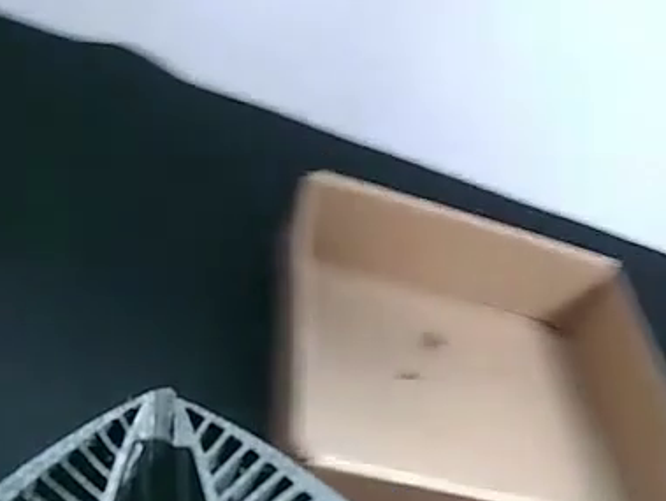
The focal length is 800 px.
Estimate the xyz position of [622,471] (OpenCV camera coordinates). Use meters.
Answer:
(0.112, 0.086, 0.325)

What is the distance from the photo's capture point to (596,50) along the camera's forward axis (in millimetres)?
442

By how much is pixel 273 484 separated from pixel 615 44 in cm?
39.8

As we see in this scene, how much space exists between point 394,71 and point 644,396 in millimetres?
208

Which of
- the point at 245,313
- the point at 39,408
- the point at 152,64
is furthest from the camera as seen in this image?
the point at 152,64

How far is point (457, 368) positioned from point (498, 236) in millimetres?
63

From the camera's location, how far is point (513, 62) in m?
0.44

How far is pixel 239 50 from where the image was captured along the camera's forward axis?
43.2cm

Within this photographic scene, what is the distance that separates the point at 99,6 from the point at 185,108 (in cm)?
7.6

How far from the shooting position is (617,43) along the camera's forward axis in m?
0.44

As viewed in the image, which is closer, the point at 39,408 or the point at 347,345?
the point at 39,408

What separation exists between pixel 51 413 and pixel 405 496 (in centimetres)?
10.8

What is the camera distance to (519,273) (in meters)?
0.37

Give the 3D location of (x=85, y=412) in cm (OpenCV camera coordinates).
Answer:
(-7.7, 5.0, 24.0)

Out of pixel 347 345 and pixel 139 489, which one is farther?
pixel 347 345

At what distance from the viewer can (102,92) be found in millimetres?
378

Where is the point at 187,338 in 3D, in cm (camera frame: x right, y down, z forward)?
(-5.2, 3.2, 28.3)

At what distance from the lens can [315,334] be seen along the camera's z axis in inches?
12.26

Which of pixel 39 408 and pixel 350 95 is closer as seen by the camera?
pixel 39 408

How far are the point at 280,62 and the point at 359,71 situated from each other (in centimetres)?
4.3

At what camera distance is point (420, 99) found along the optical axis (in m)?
0.45

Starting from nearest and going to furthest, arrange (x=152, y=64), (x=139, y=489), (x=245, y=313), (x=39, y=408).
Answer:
(x=139, y=489)
(x=39, y=408)
(x=245, y=313)
(x=152, y=64)

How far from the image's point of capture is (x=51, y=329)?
25.8 centimetres
